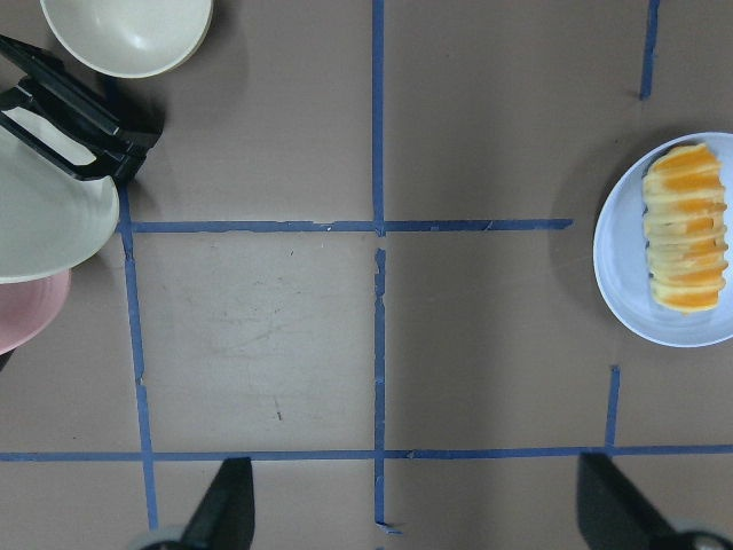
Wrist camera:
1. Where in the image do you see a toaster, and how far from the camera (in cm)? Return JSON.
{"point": null, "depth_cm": null}
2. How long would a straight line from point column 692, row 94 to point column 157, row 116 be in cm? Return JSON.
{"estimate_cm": 49.0}
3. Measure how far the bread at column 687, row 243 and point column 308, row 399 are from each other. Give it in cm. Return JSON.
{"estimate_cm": 38.4}
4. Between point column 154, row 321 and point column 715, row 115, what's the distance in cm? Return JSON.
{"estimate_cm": 56.8}
